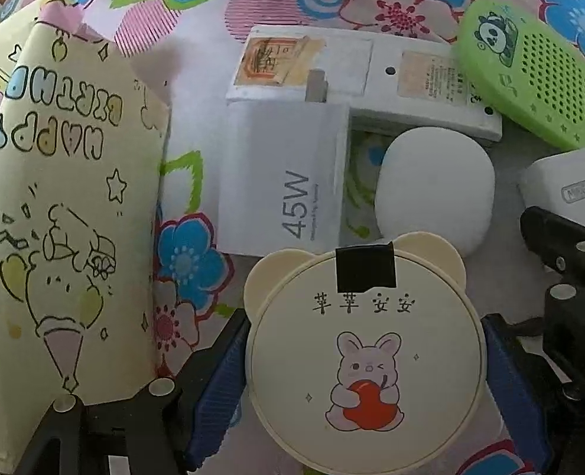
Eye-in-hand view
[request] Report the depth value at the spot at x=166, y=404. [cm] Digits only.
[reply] 7.6
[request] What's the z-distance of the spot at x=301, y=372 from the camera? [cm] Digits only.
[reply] 10.2
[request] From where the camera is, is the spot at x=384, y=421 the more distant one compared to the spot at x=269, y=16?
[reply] No.
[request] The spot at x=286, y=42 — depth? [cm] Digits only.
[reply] 15.0
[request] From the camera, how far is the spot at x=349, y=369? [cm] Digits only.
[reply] 10.1
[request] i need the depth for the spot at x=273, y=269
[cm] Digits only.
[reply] 11.1
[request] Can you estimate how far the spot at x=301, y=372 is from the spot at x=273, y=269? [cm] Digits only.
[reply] 3.2
